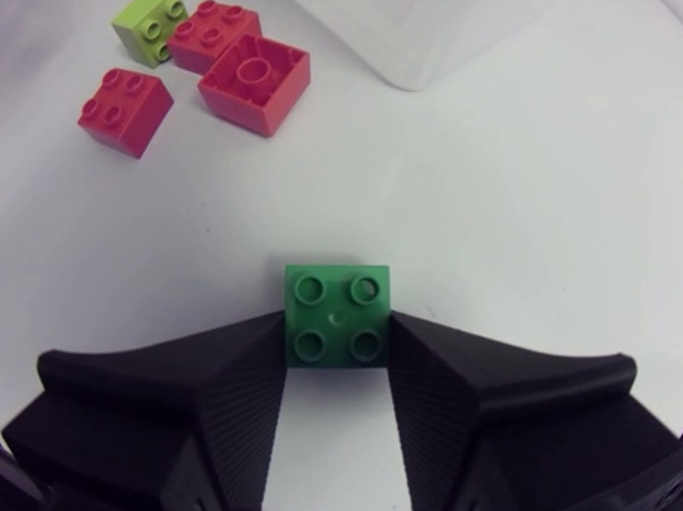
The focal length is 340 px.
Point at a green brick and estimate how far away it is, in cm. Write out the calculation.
Position in the image: (336, 296)
Endpoints: (337, 266), (337, 367)
Size in pixels = 367 − 266 = 101 px
Real size ≈ 3.0 cm
Depth = focal length × real size / size in pixels = 340 × 3.0 / 101 = 10.1 cm
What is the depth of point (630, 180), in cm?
14.0
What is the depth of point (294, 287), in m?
0.09
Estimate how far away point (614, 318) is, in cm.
12.1
